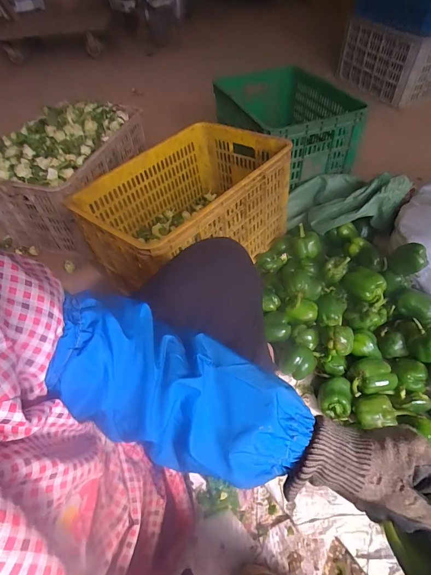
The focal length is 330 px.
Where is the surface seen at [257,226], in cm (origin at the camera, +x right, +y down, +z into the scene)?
(12.2, -17.4, 94.8)

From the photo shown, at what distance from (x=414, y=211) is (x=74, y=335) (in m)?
0.88

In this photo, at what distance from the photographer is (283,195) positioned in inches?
38.07

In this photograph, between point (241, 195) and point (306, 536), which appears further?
point (241, 195)

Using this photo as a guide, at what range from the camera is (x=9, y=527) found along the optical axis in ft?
0.48

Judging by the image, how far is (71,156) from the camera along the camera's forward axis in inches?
38.14

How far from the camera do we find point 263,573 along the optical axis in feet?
1.89

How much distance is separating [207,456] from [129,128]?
1.12m

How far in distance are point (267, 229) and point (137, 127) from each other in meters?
0.63

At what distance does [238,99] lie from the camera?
1334 mm

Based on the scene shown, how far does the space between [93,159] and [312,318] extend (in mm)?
793

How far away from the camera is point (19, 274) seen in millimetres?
228

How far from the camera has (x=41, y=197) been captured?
36.08 inches

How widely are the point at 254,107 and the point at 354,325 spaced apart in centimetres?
100.7

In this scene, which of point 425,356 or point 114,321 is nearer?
point 114,321

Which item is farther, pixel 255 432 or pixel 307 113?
pixel 307 113

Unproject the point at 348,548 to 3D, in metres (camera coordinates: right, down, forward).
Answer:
(0.236, 0.462, 0.584)

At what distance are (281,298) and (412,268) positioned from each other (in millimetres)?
321

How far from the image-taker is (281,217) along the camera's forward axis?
3.375ft

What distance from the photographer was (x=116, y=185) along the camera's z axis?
922mm

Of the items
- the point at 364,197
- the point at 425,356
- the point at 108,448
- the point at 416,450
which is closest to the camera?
the point at 416,450

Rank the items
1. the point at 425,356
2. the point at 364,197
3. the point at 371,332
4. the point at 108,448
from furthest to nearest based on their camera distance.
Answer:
the point at 364,197
the point at 371,332
the point at 425,356
the point at 108,448

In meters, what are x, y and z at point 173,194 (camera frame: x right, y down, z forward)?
(-0.141, -0.311, 1.100)
